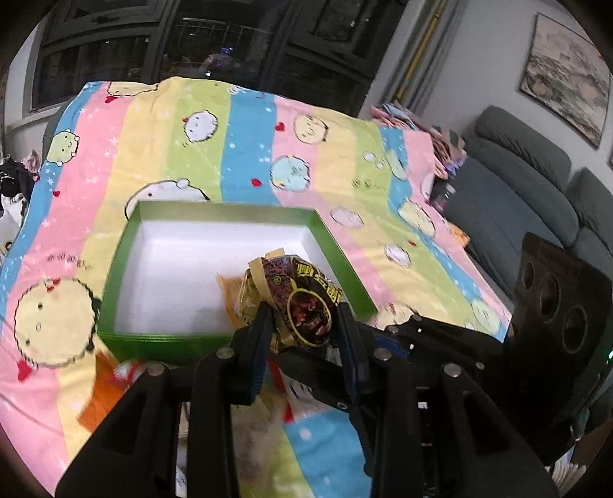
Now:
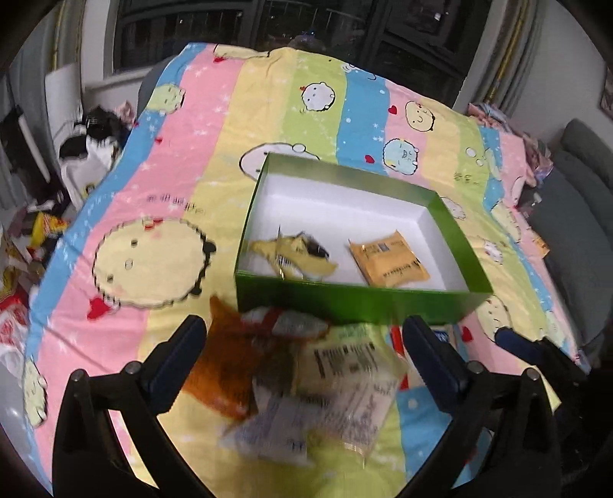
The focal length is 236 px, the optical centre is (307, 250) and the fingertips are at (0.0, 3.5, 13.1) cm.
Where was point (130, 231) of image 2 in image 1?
[36, 294]
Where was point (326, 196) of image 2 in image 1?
[201, 233]
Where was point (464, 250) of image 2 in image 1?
[342, 265]
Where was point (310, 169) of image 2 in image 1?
[181, 210]
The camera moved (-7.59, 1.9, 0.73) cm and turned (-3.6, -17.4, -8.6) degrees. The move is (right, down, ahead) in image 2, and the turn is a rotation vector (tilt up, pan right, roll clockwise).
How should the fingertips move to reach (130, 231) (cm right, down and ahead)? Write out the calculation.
Same point in image 1: (36, 294)
Lens distortion: too large to triangulate
Estimated depth ≈ 22.5 cm
Right of the camera ≈ -21.5 cm
Down from the camera ≈ -2.3 cm
Offset = (right, down, depth) − fingertips = (-21.5, -2.3, 22.5) − (0.0, 3.5, 13.1) = (-21.5, -5.8, 9.4) cm
Would closing now pinch that exact spot? no
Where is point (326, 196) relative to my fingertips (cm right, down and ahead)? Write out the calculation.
Same point in image 1: (201, 233)
Lens distortion: too large to triangulate
Estimated depth ≈ 33.8 cm
Right of the camera ≈ 2.8 cm
Down from the camera ≈ -7.9 cm
Offset = (right, down, depth) − fingertips = (2.8, -7.9, 33.8) − (0.0, 3.5, 13.1) = (2.8, -11.4, 20.7) cm
Would closing now pinch that exact spot? no
